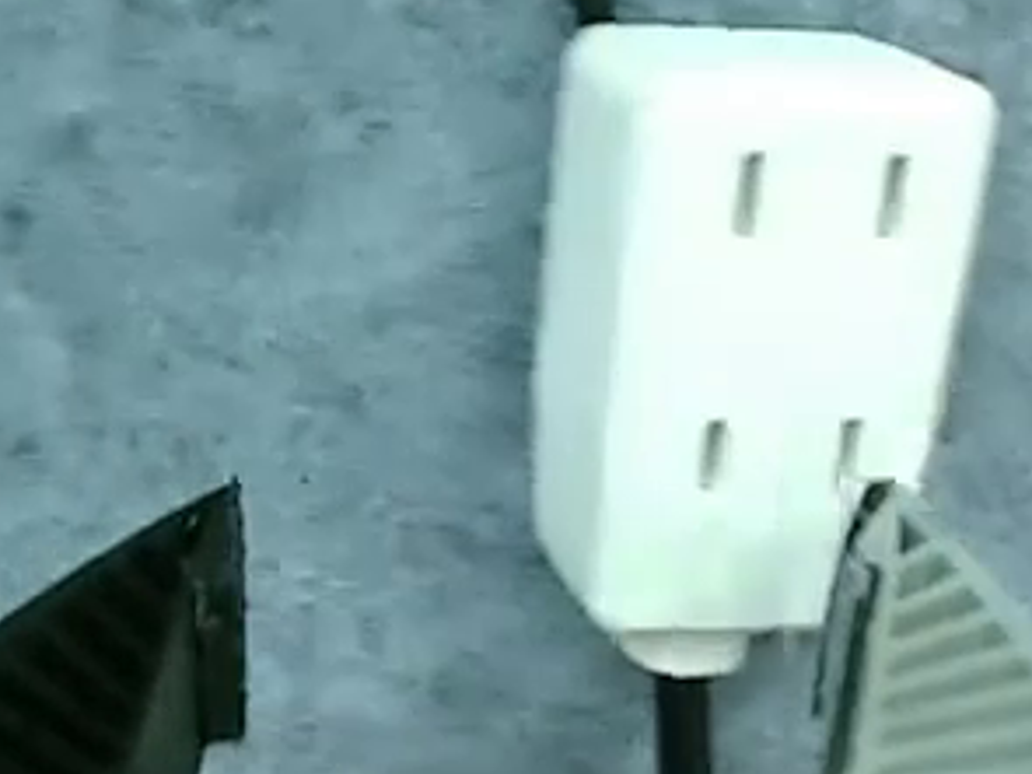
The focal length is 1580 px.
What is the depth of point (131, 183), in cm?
14.5
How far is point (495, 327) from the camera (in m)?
0.149
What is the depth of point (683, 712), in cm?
16.0
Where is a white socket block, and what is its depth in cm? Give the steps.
Location: (757, 320)
Edges: (538, 334), (946, 371)
Span in pixels = sqrt((946 - 538)^2 + (371 - 334)^2) = 410 px
Actual span ≈ 3.4 cm
Distance from the camera = focal length * actual span / span in pixels = 1580 * 3.4 / 410 = 13.1 cm
